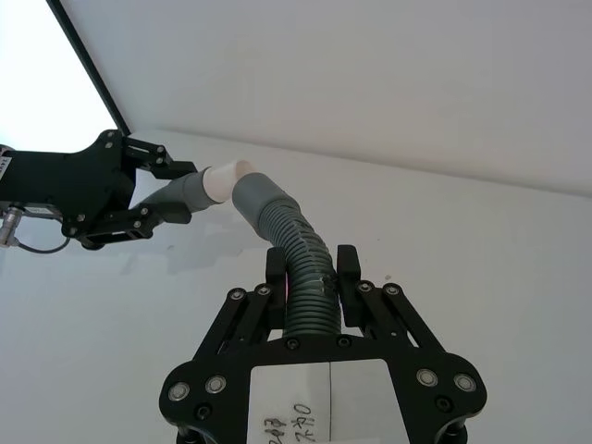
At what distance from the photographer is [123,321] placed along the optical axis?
1.191 ft

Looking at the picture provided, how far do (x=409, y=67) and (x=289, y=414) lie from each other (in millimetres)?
371

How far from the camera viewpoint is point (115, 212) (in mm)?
246

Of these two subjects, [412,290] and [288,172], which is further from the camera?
[288,172]

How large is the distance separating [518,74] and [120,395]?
460mm

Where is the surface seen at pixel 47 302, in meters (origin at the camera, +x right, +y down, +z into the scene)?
(-0.283, 0.092, 0.406)

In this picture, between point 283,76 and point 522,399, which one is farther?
point 283,76

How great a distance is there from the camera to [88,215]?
0.787 feet

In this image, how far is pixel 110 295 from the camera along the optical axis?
1.284ft

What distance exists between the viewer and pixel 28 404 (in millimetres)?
323

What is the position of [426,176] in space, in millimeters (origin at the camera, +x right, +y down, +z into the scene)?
(155, -55, 437)

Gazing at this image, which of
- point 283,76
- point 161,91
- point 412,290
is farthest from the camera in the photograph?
point 161,91

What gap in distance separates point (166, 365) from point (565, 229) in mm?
392

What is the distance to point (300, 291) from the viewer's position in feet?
0.519

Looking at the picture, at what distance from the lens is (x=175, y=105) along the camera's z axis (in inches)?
23.80

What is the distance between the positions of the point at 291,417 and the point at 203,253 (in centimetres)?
32.5

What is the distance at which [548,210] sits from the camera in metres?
0.364

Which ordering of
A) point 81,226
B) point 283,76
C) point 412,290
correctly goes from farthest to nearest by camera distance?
point 283,76 → point 412,290 → point 81,226

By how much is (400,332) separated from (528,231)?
0.934ft

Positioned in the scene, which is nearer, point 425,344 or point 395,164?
point 425,344

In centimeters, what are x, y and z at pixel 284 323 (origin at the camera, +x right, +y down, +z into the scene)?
(-0.6, 4.2, 15.2)

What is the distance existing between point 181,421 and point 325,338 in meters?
0.051

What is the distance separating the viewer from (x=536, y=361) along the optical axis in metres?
0.270
